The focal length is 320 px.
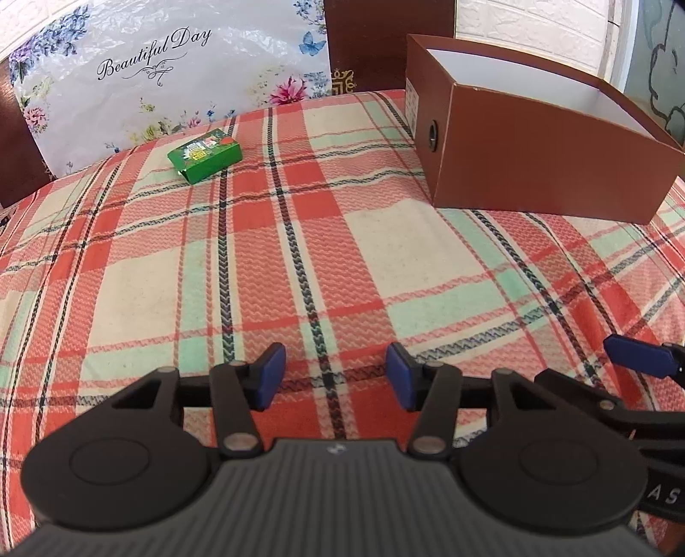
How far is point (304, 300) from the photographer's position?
0.184 meters

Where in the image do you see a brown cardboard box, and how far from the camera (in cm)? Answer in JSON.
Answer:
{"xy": [548, 172], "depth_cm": 19.6}

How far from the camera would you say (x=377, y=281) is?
0.627 feet

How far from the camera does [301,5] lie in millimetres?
301

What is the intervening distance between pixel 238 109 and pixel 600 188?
44.0 centimetres

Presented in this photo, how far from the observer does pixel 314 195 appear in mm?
248

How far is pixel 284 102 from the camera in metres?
0.401

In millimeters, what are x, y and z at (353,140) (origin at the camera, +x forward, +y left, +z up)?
(304, -21, 137)

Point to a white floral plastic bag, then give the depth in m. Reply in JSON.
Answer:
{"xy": [163, 77], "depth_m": 0.320}

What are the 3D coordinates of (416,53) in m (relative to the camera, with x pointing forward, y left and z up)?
(0.237, -0.077, 0.206)

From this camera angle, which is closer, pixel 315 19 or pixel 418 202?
pixel 418 202

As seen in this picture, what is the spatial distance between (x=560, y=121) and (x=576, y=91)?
0.232m

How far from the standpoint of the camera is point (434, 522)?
0.040 meters

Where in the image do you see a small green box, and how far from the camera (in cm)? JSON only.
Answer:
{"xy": [206, 155], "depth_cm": 26.8}

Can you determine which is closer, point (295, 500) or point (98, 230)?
point (295, 500)

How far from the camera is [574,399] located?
97mm

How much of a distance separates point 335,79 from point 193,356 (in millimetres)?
406

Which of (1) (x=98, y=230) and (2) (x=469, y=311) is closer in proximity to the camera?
(2) (x=469, y=311)

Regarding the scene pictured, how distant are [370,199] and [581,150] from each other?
0.176 metres

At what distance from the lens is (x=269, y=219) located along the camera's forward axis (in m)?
0.230
